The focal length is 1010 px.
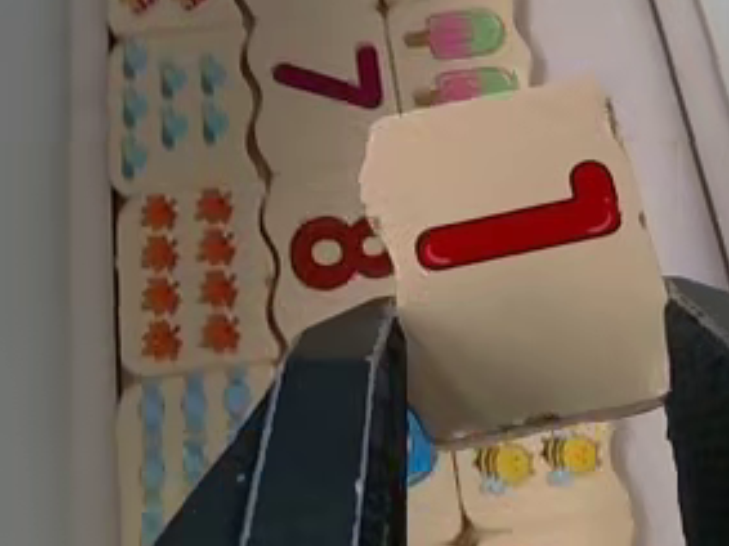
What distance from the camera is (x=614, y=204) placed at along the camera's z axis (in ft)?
0.322

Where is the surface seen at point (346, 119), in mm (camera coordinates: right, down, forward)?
(-4, -30, 196)

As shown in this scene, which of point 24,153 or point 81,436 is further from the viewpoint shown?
point 24,153

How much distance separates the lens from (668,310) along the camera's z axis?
94 mm

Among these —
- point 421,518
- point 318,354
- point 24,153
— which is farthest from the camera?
point 24,153

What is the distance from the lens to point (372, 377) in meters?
0.080

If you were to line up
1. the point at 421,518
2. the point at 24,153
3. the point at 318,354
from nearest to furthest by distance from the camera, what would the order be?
the point at 318,354 → the point at 421,518 → the point at 24,153

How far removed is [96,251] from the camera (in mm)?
192

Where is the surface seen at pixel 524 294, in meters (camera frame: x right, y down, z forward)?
(0.015, 0.002, 0.096)

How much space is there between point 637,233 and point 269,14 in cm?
13.0

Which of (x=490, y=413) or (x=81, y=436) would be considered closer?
(x=490, y=413)

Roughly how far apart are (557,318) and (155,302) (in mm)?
106

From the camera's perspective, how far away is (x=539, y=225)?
9.8cm

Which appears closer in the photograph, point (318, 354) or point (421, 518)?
point (318, 354)

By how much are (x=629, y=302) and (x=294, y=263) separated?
9.8cm

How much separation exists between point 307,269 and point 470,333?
90 mm

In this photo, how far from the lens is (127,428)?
17.7cm

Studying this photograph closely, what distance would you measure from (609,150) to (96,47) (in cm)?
13.9

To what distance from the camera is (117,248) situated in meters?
0.191

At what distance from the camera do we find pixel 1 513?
0.178 meters

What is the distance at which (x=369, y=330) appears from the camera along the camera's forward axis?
0.092 m

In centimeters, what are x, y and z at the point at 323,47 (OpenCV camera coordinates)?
(-0.8, -4.5, 20.3)

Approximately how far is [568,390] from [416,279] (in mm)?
18
